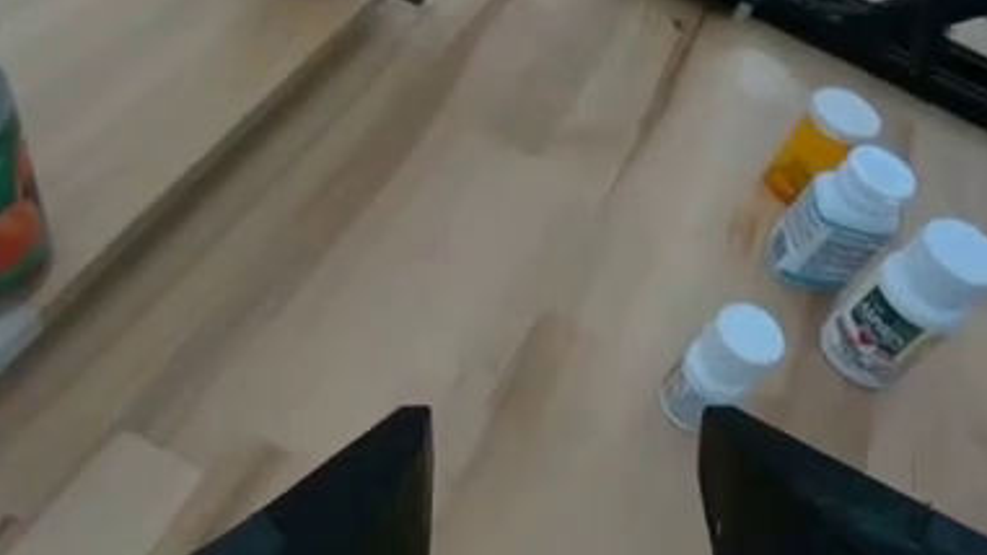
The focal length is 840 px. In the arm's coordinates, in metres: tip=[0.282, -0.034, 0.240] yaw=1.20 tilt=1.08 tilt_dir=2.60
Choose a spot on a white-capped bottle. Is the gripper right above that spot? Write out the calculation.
White-capped bottle: at (905, 307)
Spot straight below the gripper: below the picture
Gap right in the picture ≈ 0.257 m
Gap up in the picture ≈ 0.222 m
Picture right, in the arm's axes = (cos(yaw), sin(yaw)) = (cos(1.20), sin(1.20)) = (0.362, 0.932)
Picture up, in the arm's axes = (-sin(yaw), cos(yaw)) = (-0.932, 0.362)
Move = gap right × picture right + gap up × picture up = 0.257 × (0.362, 0.932) + 0.222 × (-0.932, 0.362) = (-0.114, 0.320) m
Goal = tip + move = (0.282, -0.034) + (-0.114, 0.320) = (0.168, 0.286) m
Distance to move = √((-0.114)² + 0.320²) = 0.340 m
Lined up (within 0.02 m)? 0.340 ≥ 0.02, so no
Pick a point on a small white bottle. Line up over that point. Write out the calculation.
Small white bottle: at (843, 219)
Spot straight below the gripper: below the picture
Gap right in the picture ≈ 0.240 m
Gap up in the picture ≈ 0.283 m
Picture right, in the arm's axes = (cos(yaw), sin(yaw)) = (cos(1.20), sin(1.20)) = (0.362, 0.932)
Picture up, in the arm's axes = (-sin(yaw), cos(yaw)) = (-0.932, 0.362)
Move = gap right × picture right + gap up × picture up = 0.240 × (0.362, 0.932) + 0.283 × (-0.932, 0.362) = (-0.177, 0.326) m
Goal = tip + move = (0.282, -0.034) + (-0.177, 0.326) = (0.105, 0.292) m
Distance to move = √((-0.177)² + 0.326²) = 0.371 m
Lined up to begin with (within 0.02 m)? 0.371 ≥ 0.02, so no
